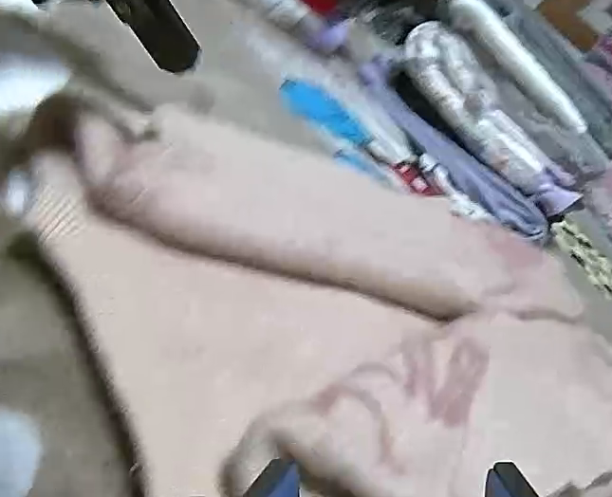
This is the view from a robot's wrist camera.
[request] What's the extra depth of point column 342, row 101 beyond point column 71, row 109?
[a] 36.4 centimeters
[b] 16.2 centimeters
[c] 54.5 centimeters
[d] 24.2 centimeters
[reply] [a]
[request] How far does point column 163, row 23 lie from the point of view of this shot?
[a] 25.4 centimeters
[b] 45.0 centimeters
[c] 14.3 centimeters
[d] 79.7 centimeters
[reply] [a]
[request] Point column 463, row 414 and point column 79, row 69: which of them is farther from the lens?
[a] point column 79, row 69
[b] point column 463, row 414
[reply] [a]
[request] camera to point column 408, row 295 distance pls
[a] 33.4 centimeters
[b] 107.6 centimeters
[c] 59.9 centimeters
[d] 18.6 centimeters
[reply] [a]
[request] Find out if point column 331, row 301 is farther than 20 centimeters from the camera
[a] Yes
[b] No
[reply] [a]
